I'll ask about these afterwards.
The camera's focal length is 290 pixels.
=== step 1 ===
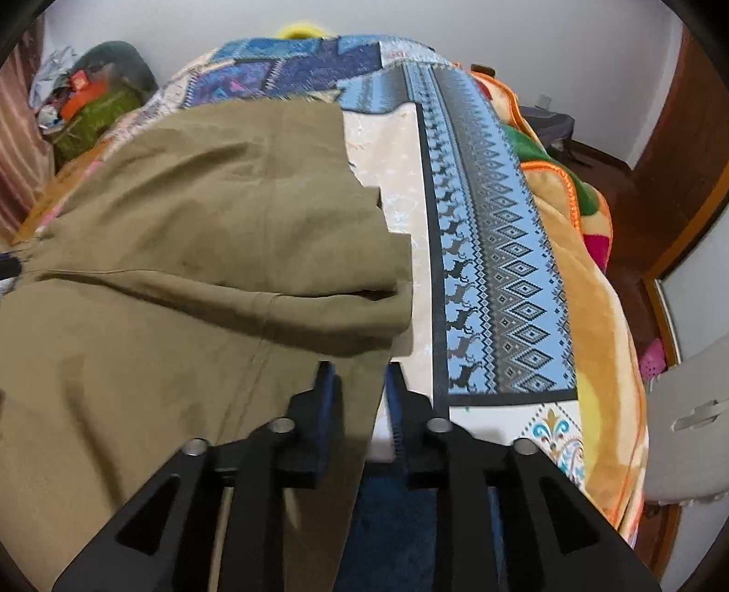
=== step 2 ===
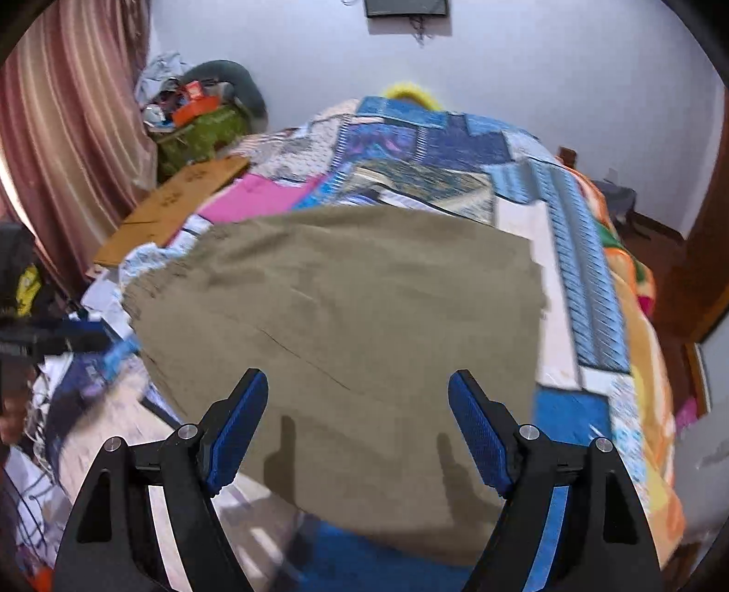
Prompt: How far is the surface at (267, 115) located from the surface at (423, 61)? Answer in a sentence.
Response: The vector from the surface at (267, 115) to the surface at (423, 61) has a length of 98.4 cm.

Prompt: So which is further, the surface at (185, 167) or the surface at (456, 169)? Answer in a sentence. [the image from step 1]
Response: Comparing the surface at (456, 169) and the surface at (185, 167), the more distant object is the surface at (456, 169).

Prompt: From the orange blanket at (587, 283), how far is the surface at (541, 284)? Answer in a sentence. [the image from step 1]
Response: The straight-line distance between the orange blanket at (587, 283) and the surface at (541, 284) is 4.4 cm.

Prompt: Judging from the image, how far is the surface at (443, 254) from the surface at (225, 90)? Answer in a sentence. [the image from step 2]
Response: Measured in 3D, the distance from the surface at (443, 254) to the surface at (225, 90) is 168.4 cm.

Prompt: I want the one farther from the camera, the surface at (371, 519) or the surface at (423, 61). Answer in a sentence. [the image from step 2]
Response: In terms of distance to the camera, between the surface at (371, 519) and the surface at (423, 61) the larger belongs to the surface at (423, 61).

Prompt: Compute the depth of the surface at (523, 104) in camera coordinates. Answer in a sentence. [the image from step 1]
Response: The z-distance from the camera to the surface at (523, 104) is 110.6 cm.

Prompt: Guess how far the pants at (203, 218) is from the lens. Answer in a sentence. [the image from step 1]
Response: The depth at the pants at (203, 218) is 13.5 cm.

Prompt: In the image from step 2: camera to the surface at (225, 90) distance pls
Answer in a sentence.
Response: The distance between the lens and the surface at (225, 90) is 117.2 cm.

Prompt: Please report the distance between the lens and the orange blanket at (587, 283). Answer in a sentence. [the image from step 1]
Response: The orange blanket at (587, 283) has a depth from the camera of 15.3 cm.

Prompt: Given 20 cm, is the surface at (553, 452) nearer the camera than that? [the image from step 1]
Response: yes

